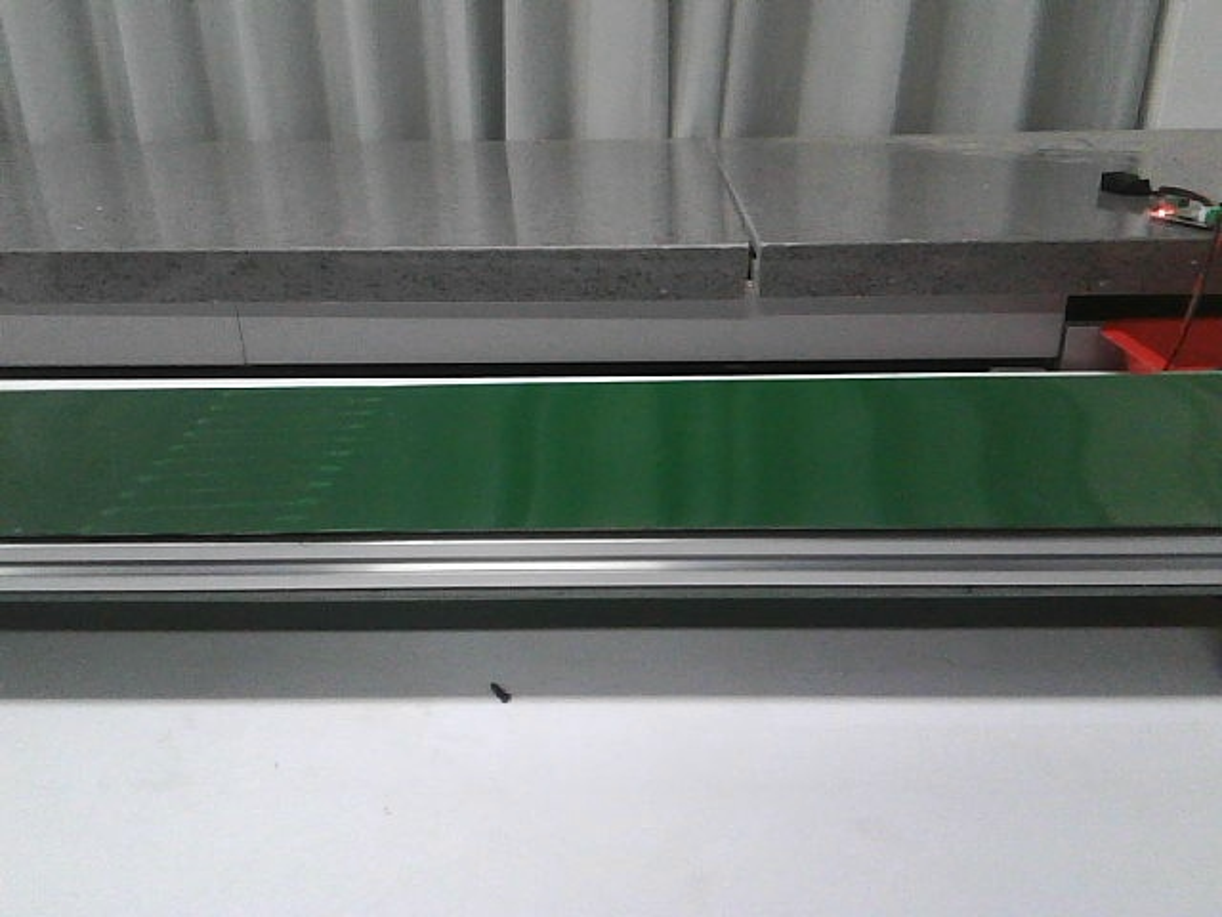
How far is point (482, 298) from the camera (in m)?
0.672
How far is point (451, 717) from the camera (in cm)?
35.1
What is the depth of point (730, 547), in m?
0.346
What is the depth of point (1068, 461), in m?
0.381
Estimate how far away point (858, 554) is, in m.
0.345
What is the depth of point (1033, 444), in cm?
39.8
